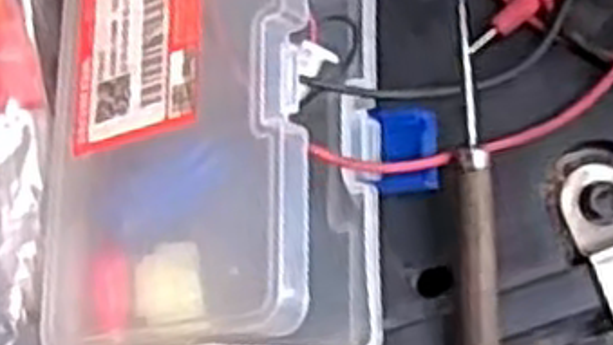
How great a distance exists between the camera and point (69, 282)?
365mm

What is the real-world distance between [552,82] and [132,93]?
13.1 centimetres

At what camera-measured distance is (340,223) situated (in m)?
0.39

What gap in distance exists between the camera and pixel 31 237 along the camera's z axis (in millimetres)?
370

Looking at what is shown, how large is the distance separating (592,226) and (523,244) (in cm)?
2.2

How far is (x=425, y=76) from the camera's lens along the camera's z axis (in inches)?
15.76

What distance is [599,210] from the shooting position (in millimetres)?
395

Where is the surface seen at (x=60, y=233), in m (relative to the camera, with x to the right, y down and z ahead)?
(-0.072, 0.018, 0.369)

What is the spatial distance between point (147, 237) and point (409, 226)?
0.08 m

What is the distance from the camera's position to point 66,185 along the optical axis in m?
0.37

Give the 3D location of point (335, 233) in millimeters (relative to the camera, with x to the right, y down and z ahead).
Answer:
(9, 19, 385)

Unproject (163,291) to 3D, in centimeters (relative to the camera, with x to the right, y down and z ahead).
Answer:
(-4.4, 3.6, 38.5)

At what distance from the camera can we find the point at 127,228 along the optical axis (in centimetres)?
38.4

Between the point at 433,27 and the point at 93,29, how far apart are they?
0.11m

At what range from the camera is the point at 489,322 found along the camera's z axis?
14.82 inches

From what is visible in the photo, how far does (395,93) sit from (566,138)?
0.05 m

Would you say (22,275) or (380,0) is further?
(380,0)

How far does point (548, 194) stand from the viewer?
1.311 feet

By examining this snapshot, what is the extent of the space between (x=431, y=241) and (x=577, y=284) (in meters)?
0.04
